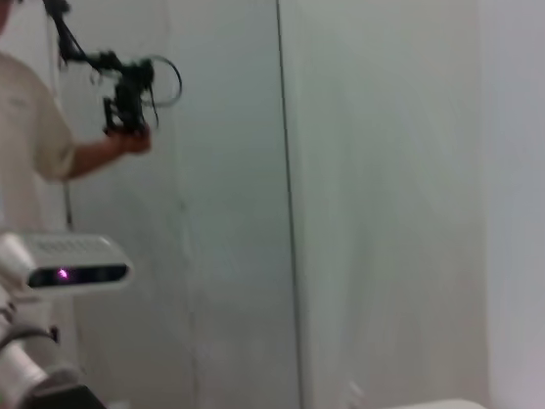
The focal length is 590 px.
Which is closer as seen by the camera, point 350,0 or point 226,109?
point 350,0

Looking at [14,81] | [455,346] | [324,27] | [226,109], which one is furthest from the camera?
[226,109]

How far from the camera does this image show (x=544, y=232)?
65.4 centimetres

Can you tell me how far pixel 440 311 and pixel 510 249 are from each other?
0.473 metres

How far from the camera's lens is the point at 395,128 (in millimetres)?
1268

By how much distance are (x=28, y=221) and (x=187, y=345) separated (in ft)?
3.040

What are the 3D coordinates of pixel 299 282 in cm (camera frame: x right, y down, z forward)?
(9.7, 27.6, 209.0)

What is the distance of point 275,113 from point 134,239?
0.654 meters

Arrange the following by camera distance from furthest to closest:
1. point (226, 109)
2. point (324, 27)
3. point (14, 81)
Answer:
point (226, 109) → point (324, 27) → point (14, 81)

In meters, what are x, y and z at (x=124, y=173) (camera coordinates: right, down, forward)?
(-0.503, -0.105, 2.038)

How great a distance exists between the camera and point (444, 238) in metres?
1.119

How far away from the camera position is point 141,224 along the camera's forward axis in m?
2.061

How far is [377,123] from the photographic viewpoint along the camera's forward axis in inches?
53.25

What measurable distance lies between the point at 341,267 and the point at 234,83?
2.540 ft

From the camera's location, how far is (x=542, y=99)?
65.1 centimetres

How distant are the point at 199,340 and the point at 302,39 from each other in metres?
1.101

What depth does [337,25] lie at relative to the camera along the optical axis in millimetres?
1524

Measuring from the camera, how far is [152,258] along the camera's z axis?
207.7 cm

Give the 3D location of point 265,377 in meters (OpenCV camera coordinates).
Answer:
(-0.025, 0.635, 2.178)

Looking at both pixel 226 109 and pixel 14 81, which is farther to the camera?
pixel 226 109

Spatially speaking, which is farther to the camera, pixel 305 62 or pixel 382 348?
pixel 305 62

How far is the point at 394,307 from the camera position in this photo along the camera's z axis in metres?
1.362

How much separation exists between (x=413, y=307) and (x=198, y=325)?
1.047m
